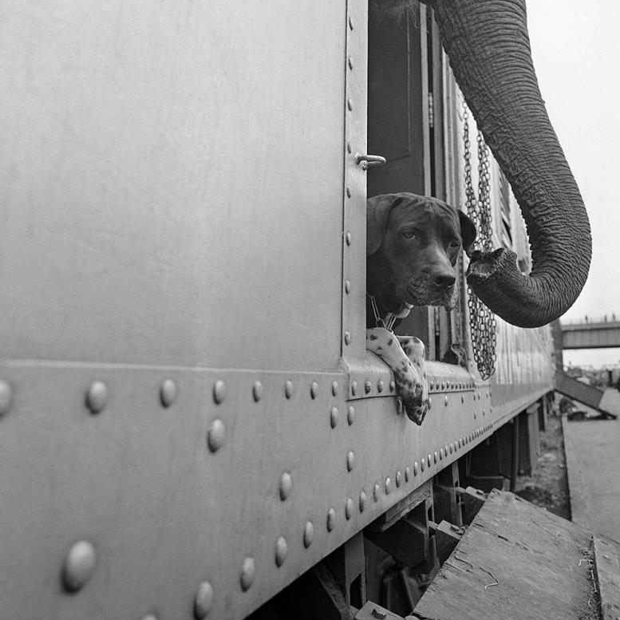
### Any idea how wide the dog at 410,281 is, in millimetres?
213mm.

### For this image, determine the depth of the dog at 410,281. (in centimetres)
241.6cm.

